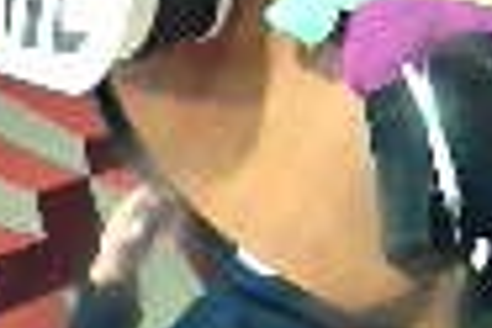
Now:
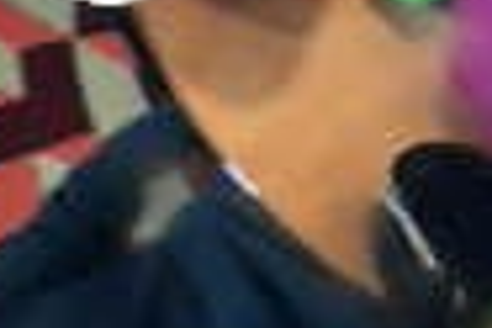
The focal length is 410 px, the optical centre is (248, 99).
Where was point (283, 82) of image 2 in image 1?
[249, 149]
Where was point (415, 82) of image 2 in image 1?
[347, 116]
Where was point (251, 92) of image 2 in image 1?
[226, 165]
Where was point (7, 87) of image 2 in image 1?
[27, 229]
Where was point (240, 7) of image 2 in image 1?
[204, 98]
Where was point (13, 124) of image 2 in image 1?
[35, 263]
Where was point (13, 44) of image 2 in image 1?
[30, 189]
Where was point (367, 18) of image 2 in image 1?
[302, 77]
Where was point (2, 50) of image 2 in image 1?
[20, 195]
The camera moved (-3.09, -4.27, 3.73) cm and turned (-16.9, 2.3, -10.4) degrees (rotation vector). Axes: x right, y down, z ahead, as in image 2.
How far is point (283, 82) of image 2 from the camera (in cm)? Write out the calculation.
In image 1: (249, 149)
Lens distortion: small
Corrected for the turn = (249, 149) rotated by (16.9, -2.3, 10.4) degrees = (234, 26)
Parallax in y = 26 - 82 = -56 px
Pixels from centre = 26 - 99 = -73 px
Depth = (focal length × move down - pixels from centre × move ahead) / parallax = (410 × (-4.27) - (-73) × 3.73) / (-56) = (-1750.7 - (-272.29)) / (-56) = -1478.41 / (-56) = 26.4 cm
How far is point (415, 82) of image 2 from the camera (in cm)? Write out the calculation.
In image 1: (347, 116)
Lens distortion: too large to triangulate
Estimated depth ≈ 20.4 cm
